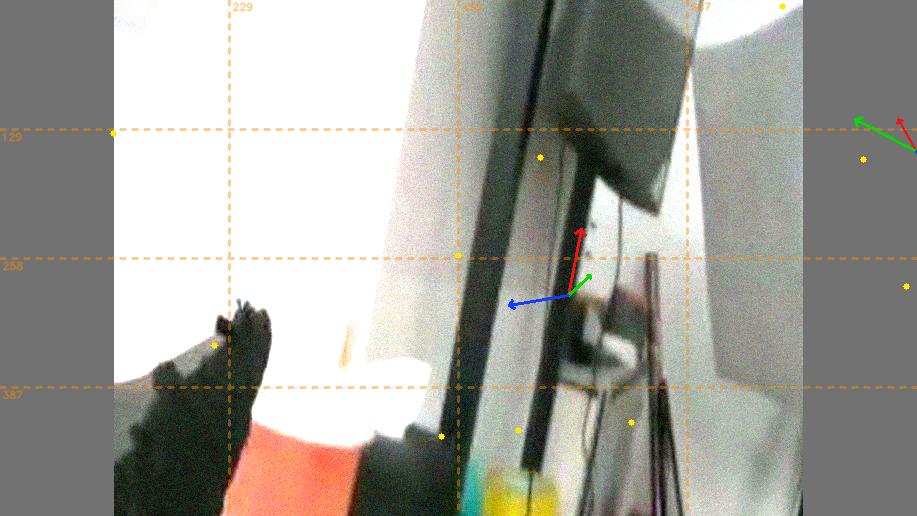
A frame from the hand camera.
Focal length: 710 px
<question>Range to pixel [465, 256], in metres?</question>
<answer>1.064</answer>
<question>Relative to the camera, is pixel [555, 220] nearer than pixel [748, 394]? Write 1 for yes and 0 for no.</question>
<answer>1</answer>
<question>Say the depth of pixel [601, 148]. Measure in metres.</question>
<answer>0.917</answer>
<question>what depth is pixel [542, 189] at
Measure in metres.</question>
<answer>1.176</answer>
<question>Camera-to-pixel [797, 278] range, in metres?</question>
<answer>1.506</answer>
